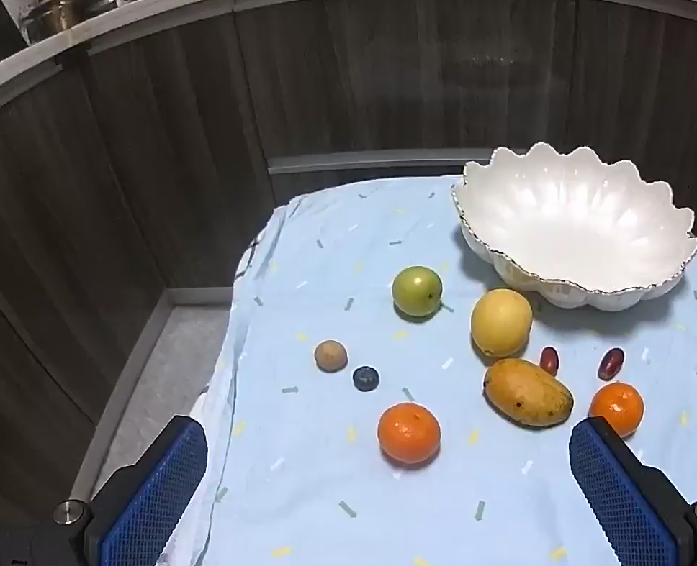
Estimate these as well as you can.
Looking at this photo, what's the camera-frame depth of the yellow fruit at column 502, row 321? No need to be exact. The camera is 14 in from the yellow fruit at column 502, row 321.
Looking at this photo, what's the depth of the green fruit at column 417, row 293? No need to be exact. The camera is 16 in from the green fruit at column 417, row 293.
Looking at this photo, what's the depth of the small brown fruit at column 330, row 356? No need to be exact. The camera is 15 in from the small brown fruit at column 330, row 356.
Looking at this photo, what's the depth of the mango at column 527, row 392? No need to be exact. The camera is 12 in from the mango at column 527, row 392.
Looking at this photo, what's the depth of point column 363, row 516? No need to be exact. The camera is 11 in from point column 363, row 516.
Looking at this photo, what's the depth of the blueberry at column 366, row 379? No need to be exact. The camera is 15 in from the blueberry at column 366, row 379.
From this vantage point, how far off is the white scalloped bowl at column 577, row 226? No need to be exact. Looks like 20 in.
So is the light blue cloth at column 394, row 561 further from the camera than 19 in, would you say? no
